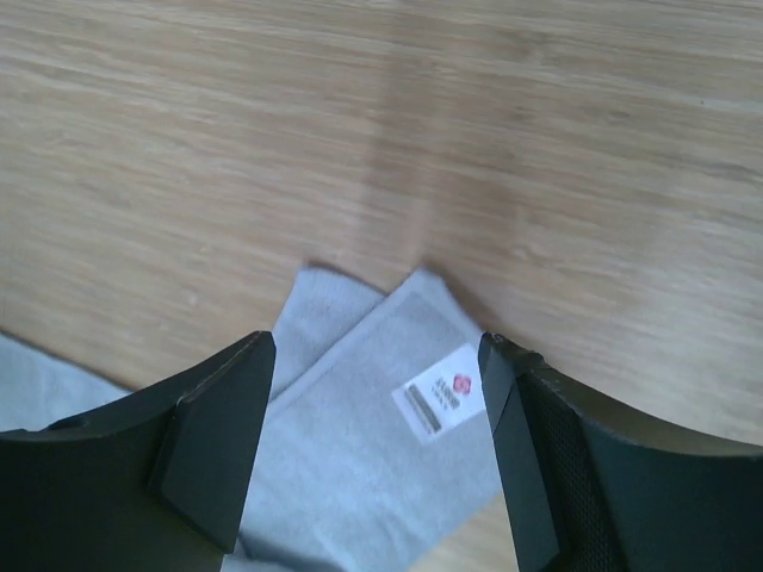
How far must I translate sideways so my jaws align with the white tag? 32 mm to the right
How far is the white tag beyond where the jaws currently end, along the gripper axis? 24 mm
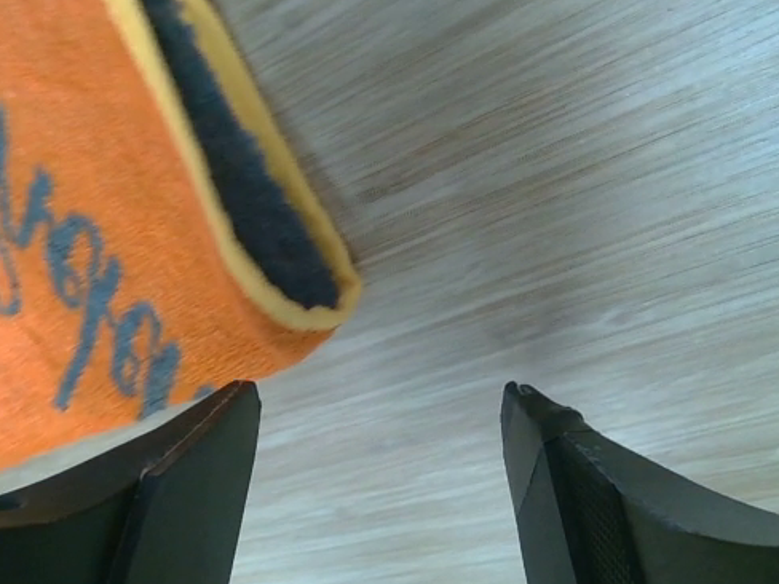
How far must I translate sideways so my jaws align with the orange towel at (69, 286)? 87 mm to the left
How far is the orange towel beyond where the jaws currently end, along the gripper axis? 38 mm
